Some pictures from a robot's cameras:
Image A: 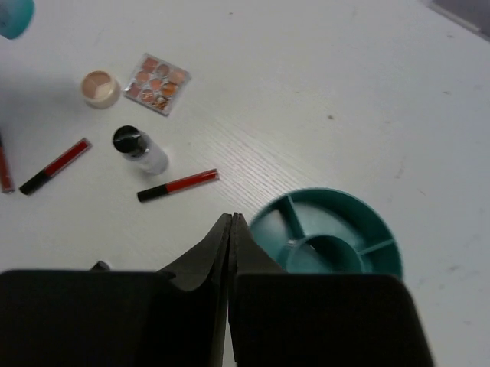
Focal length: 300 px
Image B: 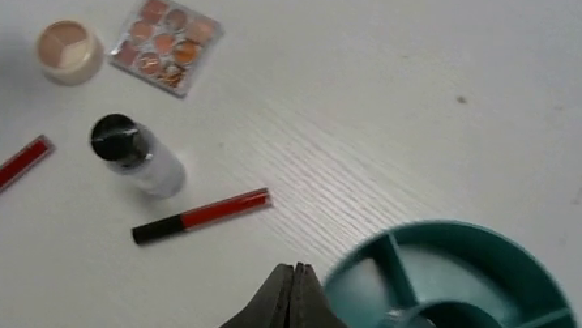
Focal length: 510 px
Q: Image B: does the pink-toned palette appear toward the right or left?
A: left
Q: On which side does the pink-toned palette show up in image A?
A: left
